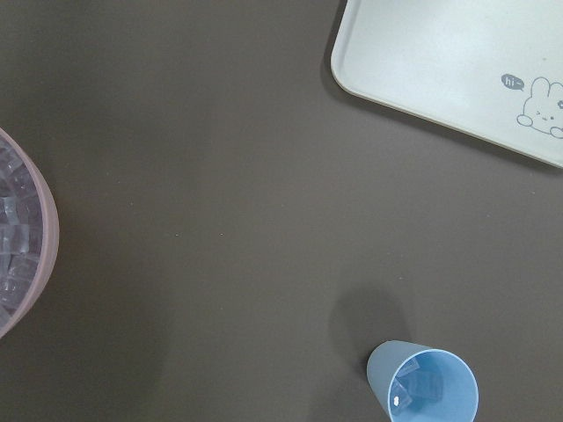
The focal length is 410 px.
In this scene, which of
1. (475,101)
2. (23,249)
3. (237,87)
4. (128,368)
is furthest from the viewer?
(475,101)

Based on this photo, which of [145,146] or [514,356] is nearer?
[145,146]

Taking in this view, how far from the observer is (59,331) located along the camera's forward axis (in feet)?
1.207

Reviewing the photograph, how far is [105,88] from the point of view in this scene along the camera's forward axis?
0.394m

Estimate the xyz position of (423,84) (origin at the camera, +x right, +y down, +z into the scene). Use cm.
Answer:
(15.1, -13.7, 43.5)

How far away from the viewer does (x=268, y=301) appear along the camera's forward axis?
0.395m

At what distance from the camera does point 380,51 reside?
43.2cm

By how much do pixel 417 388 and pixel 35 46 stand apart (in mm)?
484

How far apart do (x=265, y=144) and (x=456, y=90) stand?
0.215 meters

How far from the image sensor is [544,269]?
0.435m

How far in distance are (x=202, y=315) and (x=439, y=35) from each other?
384 mm

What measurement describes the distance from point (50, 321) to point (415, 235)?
1.173 ft

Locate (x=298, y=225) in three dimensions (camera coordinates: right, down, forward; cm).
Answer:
(1.7, 1.2, 40.6)

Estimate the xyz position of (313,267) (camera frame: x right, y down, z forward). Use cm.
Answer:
(3.1, 5.4, 40.4)

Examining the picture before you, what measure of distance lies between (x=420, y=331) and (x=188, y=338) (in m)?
0.228

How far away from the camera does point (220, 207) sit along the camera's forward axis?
39.7cm

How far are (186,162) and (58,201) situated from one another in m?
0.123

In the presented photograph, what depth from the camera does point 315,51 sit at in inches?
16.75

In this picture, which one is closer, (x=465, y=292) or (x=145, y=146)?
(x=145, y=146)

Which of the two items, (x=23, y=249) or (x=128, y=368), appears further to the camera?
(x=128, y=368)

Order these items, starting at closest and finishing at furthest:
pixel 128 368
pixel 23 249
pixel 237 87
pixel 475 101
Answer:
pixel 23 249, pixel 128 368, pixel 237 87, pixel 475 101

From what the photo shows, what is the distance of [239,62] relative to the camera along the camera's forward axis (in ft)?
1.358

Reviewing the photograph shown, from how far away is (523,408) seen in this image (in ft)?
1.370
